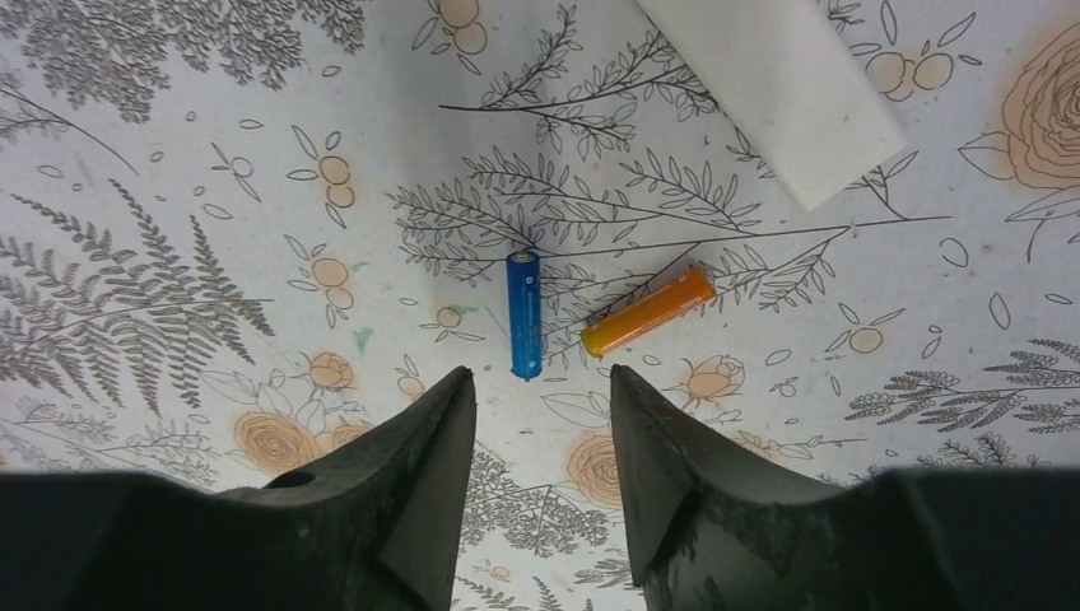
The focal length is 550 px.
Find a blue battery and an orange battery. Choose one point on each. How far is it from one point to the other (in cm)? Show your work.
Blue battery: at (522, 261), depth ≈ 16.4 cm
Orange battery: at (688, 292), depth ≈ 16.0 cm
Difference in the image plane ≈ 4.9 cm
Depth difference = 16.4 - 16.0 = 0.4 cm
Straight-line distance = √(difference in the image plane² + depth difference²) = √(4.9² + 0.4²) = 4.9 cm
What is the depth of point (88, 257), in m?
0.20
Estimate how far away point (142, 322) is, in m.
0.21
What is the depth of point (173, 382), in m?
0.23
